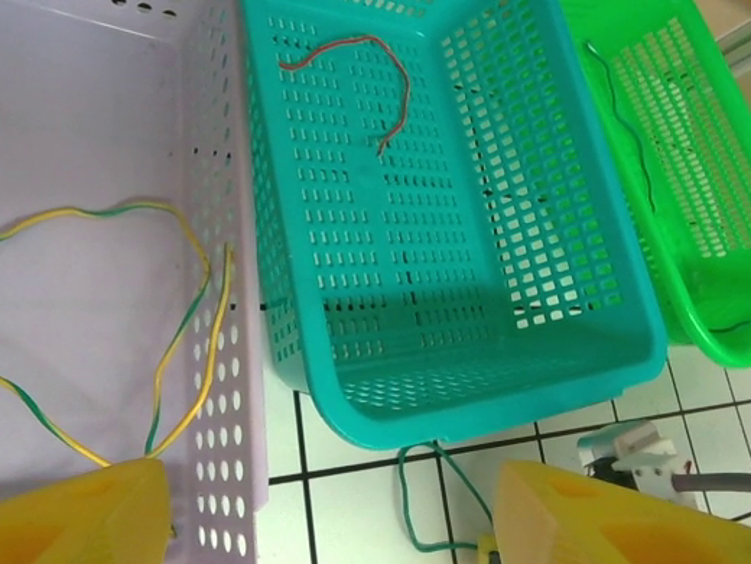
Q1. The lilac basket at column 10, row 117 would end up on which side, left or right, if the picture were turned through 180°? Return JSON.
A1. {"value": "right"}

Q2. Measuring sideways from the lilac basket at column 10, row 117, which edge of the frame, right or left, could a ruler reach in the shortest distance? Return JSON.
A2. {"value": "left"}

